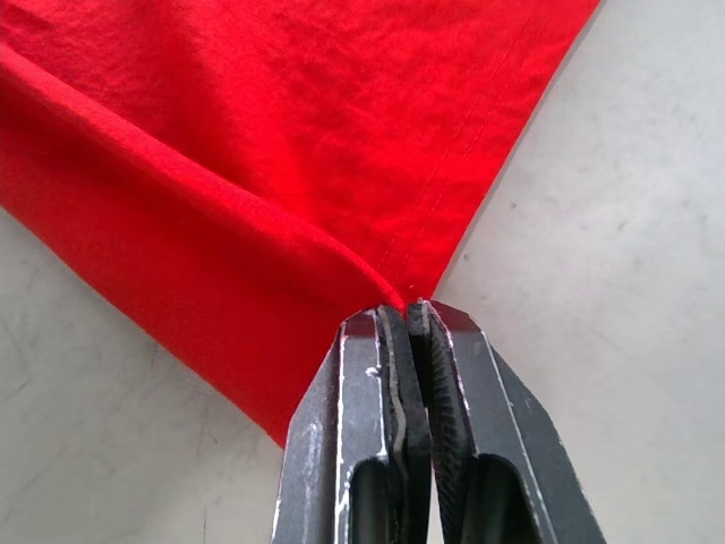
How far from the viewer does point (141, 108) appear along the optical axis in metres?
0.133

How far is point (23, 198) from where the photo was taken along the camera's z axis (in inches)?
5.47

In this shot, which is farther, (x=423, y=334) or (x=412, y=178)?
(x=412, y=178)

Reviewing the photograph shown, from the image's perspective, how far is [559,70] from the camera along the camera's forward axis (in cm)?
12.9

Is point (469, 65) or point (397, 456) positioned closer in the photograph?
point (397, 456)

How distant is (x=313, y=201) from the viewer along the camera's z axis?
122mm

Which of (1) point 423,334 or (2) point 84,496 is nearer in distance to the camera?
(1) point 423,334

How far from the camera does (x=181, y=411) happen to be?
123 mm

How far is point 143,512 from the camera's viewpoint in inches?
4.61

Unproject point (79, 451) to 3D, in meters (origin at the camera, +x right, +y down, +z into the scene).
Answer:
(-0.079, 0.051, 0.123)

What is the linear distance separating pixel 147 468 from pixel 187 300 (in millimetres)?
47

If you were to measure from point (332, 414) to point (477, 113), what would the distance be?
9.6 cm

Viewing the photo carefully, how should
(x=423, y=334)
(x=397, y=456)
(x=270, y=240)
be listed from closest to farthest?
(x=397, y=456), (x=423, y=334), (x=270, y=240)

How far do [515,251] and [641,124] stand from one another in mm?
54

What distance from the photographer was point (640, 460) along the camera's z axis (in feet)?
0.351

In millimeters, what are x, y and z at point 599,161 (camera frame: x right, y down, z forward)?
(68, -30, 124)

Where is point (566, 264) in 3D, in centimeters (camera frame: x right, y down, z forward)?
(5.5, -0.1, 11.8)

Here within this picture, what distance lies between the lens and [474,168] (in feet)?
0.399

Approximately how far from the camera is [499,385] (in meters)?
0.067

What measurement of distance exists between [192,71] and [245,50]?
1.7 centimetres

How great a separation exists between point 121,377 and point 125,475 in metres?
0.026

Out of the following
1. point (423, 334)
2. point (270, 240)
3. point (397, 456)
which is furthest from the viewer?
point (270, 240)

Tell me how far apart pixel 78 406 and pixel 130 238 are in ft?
0.165
